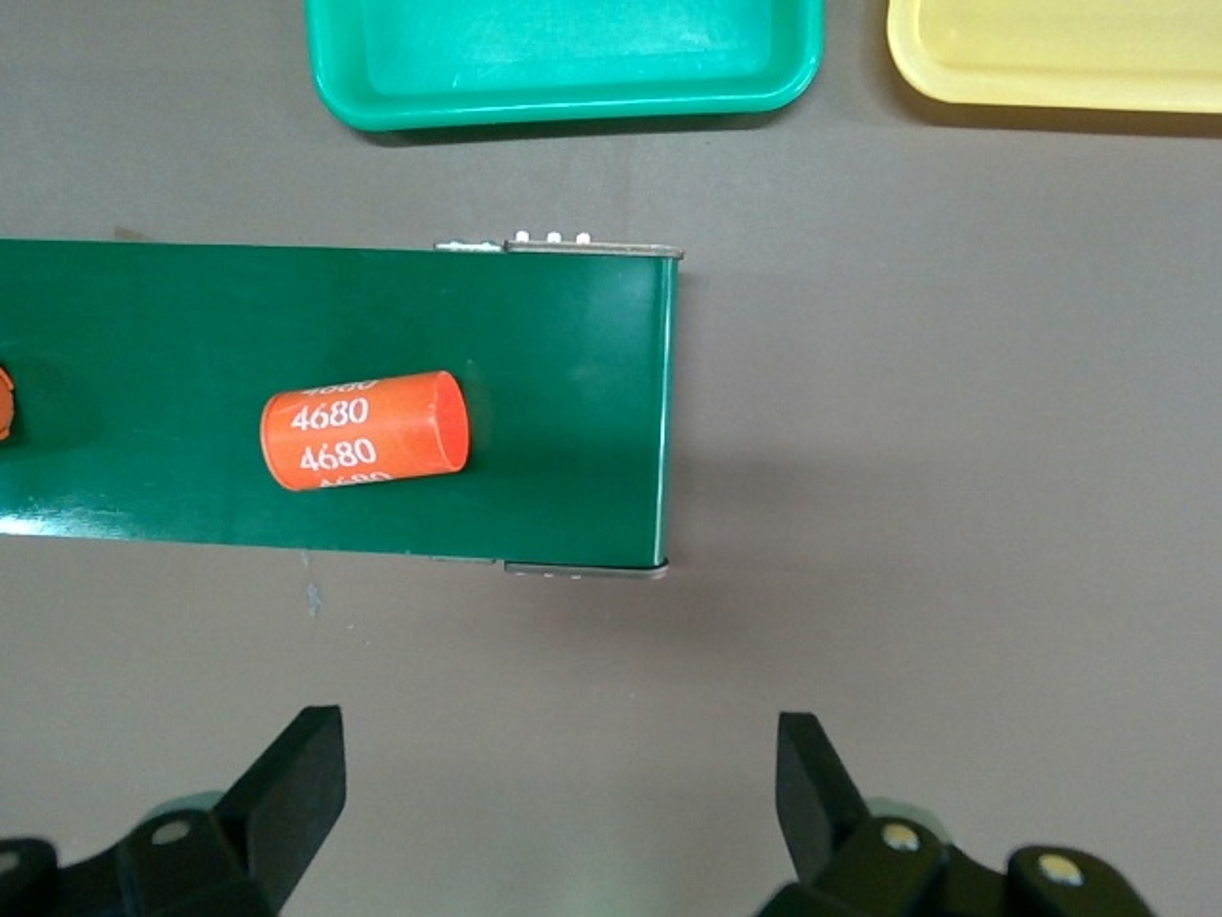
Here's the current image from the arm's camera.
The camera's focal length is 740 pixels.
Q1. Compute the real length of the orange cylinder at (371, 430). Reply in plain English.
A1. End to end, the orange cylinder at (371, 430) spans about 8.9 cm.

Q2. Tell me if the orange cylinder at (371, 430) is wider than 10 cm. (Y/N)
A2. N

